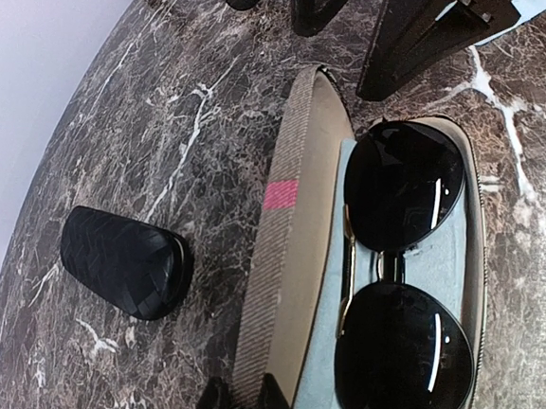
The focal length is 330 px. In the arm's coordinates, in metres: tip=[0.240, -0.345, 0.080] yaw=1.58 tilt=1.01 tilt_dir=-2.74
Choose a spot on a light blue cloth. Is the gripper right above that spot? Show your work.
Light blue cloth: pixel (435, 266)
Where the gripper would land: (313, 377)
Gap right in the picture ≈ 0.065 m
Gap up in the picture ≈ 0.038 m
Picture right, in the arm's axes = (cos(yaw), sin(yaw)) = (cos(1.58), sin(1.58)) = (-0.009, 1.000)
Picture up, in the arm's axes = (-sin(yaw), cos(yaw)) = (-1.000, -0.009)
Move = gap right * picture right + gap up * picture up = 0.065 * (-0.009, 1.000) + 0.038 * (-1.000, -0.009) = (-0.039, 0.065) m
New position = tip + move = (0.240, -0.345) + (-0.039, 0.065) = (0.201, -0.280) m
Distance to move = sqrt((-0.039)^2 + 0.065^2) = 0.076 m
Lined up (within 0.02 m)? 0.076 >= 0.02, so no
